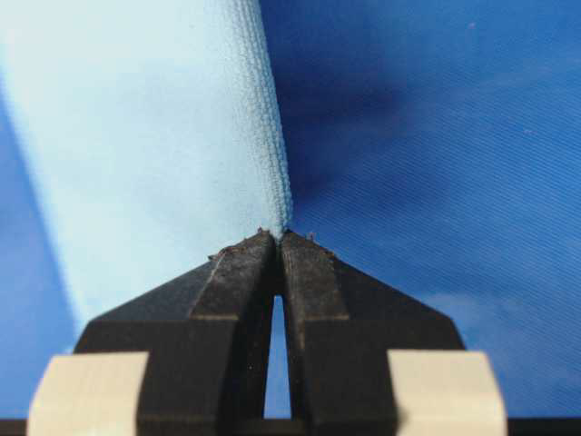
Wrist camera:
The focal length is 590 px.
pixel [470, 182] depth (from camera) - 242 millimeters
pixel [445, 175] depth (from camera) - 243 millimeters
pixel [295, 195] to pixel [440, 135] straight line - 65 millimeters
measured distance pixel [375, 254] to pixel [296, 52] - 92 millimeters
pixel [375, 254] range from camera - 247 millimeters
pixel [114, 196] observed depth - 247 millimeters
